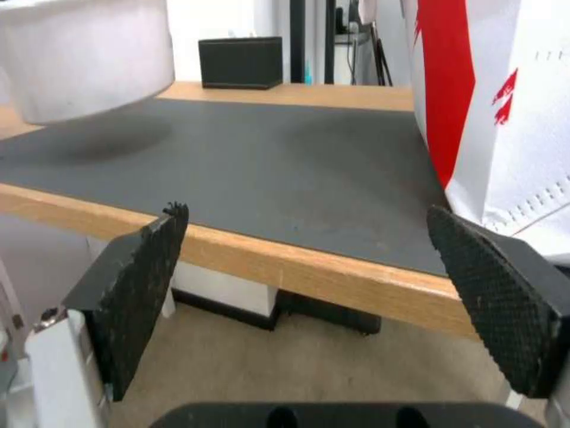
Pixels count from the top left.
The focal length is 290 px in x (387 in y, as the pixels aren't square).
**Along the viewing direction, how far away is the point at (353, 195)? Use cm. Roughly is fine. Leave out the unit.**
30

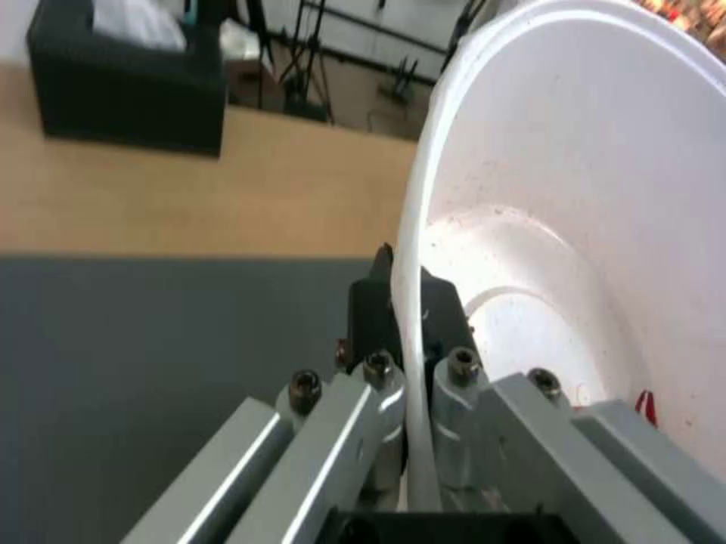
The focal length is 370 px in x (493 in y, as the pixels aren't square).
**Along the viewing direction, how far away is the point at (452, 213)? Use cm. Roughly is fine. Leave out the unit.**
22

